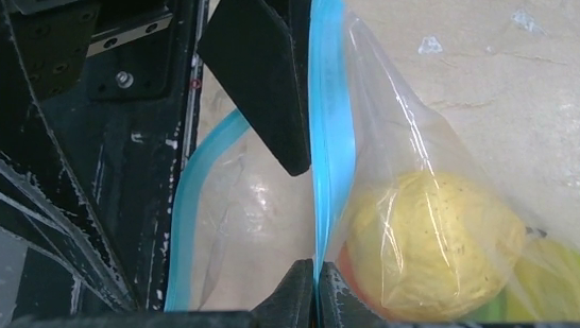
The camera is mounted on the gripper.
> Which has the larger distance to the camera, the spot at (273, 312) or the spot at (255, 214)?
The spot at (255, 214)
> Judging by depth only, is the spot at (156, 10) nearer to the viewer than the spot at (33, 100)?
No
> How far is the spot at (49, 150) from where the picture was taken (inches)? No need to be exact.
Approximately 5 inches
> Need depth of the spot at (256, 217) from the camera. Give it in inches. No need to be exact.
Approximately 13 inches
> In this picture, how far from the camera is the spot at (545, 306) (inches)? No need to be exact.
Approximately 10 inches
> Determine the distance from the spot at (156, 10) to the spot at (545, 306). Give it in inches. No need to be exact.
Approximately 10 inches
